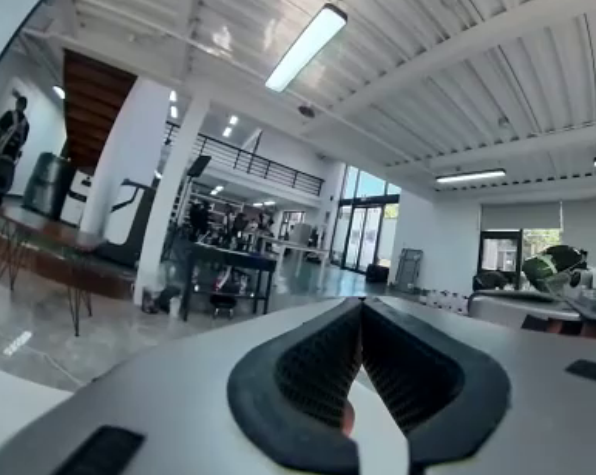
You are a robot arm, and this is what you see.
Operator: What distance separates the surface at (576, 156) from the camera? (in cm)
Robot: 171.5 cm
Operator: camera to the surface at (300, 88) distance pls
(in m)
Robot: 2.459 m
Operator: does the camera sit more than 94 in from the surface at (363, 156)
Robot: Yes
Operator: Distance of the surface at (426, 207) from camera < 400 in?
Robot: Yes
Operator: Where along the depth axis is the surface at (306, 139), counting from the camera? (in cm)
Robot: 341.8 cm
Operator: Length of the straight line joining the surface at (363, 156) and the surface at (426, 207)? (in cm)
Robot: 235.1 cm
